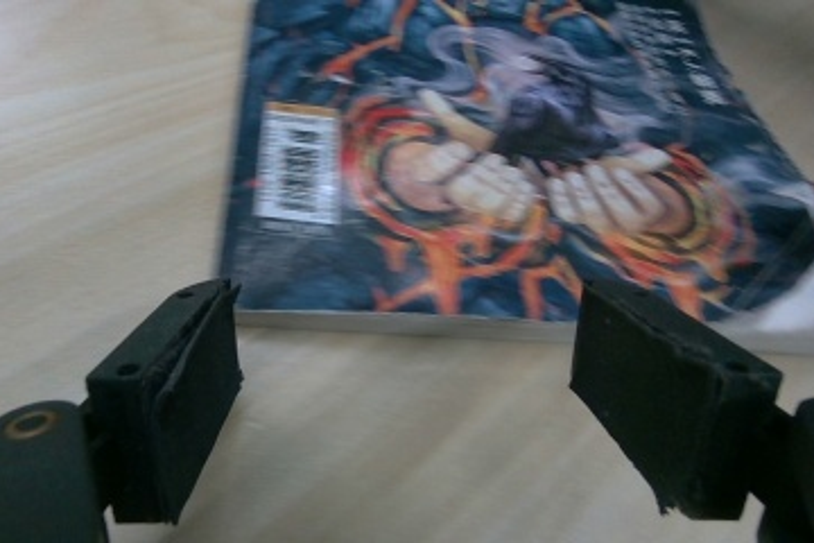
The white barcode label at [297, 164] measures 2.1 centimeters across.
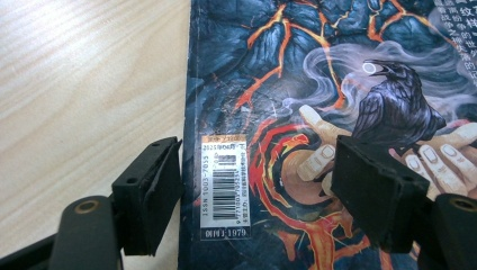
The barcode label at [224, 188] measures 1.8 centimeters across.
